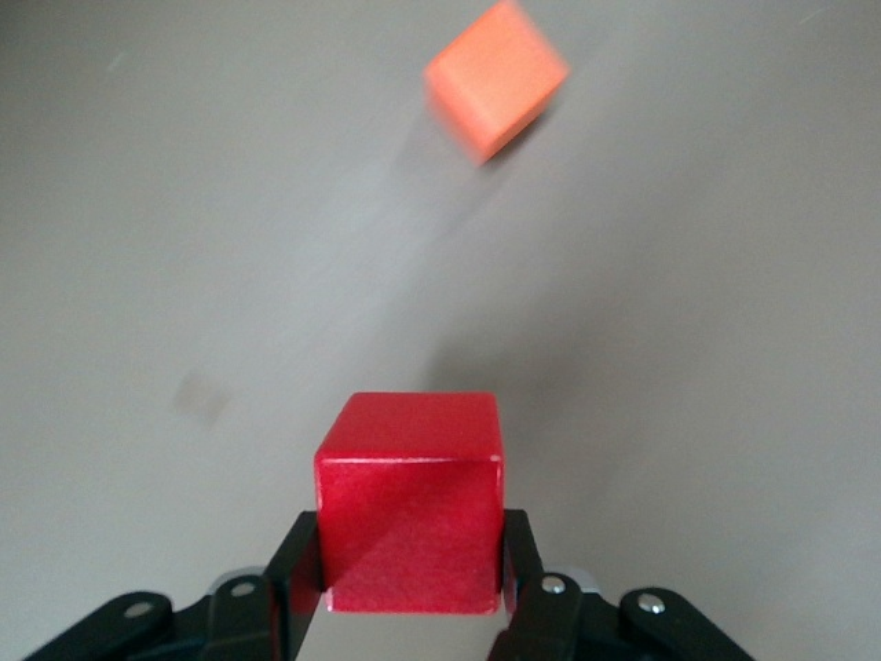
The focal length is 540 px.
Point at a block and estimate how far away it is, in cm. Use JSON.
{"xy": [408, 462], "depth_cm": 13.6}
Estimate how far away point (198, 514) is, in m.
0.319
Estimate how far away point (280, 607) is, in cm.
12.0
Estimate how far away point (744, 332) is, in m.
0.324
